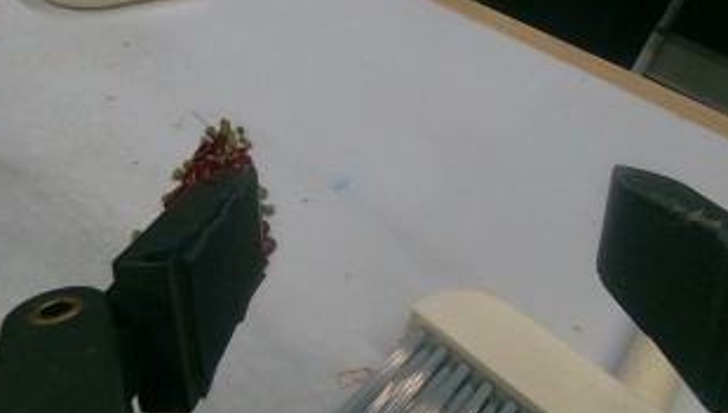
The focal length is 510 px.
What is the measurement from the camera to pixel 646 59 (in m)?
1.49

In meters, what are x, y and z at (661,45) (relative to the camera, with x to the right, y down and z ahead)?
(0.890, -0.482, 1.455)

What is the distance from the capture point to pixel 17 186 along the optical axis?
0.23m

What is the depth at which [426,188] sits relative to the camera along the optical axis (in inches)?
10.79

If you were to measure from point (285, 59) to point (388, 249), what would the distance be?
0.18 metres

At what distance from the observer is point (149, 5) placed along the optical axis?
0.38 m

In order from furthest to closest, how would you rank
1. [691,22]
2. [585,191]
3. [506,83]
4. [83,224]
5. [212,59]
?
1. [691,22]
2. [506,83]
3. [212,59]
4. [585,191]
5. [83,224]

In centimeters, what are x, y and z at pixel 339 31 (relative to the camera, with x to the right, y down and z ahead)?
(-1.9, -13.8, 39.8)

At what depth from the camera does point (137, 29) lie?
34.8 cm

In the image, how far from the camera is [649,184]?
3.39 inches

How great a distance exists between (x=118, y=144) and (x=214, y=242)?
21.1 cm

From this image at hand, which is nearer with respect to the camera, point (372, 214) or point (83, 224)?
point (83, 224)

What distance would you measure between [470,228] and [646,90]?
299 mm

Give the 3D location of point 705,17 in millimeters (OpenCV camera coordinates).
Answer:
(955, -528, 1345)

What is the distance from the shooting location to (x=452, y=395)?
0.19 m

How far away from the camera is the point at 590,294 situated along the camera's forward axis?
9.36 inches

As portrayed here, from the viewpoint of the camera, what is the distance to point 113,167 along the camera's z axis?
0.813 feet

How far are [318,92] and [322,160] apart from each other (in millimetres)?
70

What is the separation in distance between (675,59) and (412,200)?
1550mm

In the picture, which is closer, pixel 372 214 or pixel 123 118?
pixel 372 214

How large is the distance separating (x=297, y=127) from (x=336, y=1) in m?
0.20

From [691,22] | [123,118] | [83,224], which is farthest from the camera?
[691,22]
